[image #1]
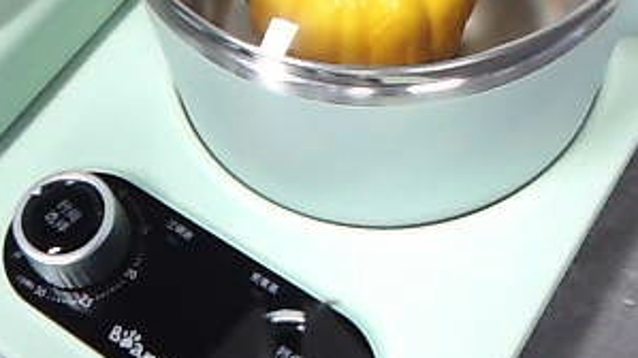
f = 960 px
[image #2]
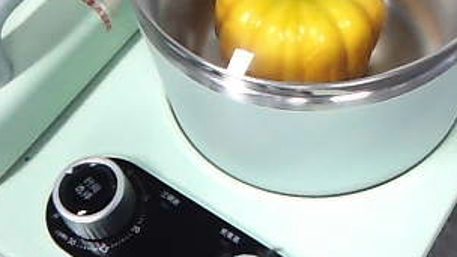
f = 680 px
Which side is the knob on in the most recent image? Left.
